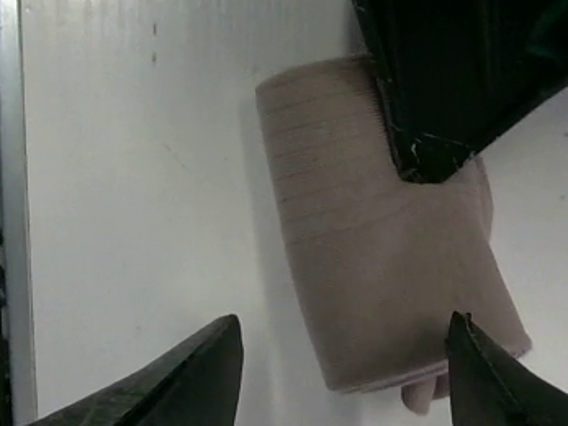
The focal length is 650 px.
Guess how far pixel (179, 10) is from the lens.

18 centimeters

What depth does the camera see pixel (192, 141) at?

19 centimeters

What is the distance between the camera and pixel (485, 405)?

10 centimeters

